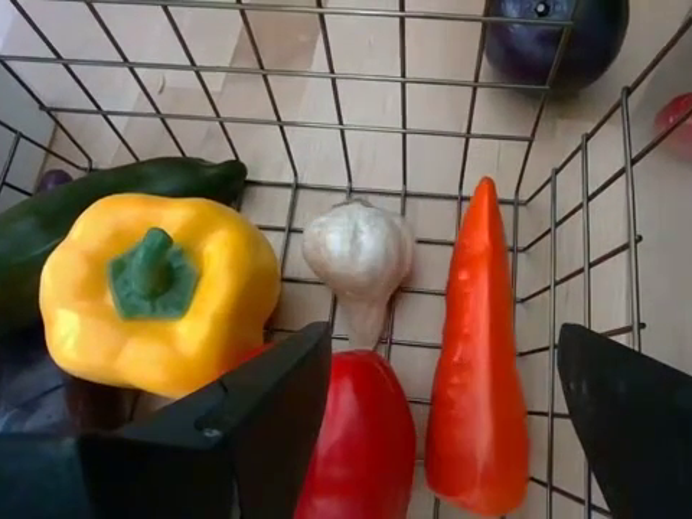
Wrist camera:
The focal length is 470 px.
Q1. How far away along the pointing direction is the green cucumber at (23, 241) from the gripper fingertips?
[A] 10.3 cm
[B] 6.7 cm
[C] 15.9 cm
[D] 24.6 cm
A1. B

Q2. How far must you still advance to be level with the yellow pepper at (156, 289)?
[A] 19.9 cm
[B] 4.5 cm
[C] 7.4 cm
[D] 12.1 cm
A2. B

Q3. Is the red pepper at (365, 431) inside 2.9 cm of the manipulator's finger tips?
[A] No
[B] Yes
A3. A

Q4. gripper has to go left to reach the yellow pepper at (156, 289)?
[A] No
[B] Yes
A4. B

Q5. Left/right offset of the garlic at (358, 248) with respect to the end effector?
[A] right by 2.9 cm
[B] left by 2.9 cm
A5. B

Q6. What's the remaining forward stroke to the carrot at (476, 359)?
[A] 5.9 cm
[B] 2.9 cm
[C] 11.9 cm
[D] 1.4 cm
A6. A

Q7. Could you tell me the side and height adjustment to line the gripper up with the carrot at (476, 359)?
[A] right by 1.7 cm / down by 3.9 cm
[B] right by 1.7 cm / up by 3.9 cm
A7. A

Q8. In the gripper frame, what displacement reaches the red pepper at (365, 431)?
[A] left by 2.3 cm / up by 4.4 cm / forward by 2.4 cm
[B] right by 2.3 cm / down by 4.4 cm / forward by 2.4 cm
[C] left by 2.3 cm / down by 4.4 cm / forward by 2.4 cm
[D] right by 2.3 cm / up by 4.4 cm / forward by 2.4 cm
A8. C

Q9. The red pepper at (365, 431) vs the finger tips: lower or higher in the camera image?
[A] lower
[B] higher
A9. A

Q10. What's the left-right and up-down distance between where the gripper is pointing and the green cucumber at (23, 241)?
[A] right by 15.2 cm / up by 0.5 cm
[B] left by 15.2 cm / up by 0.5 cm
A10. B

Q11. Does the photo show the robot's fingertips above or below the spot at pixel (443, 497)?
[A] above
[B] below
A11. A

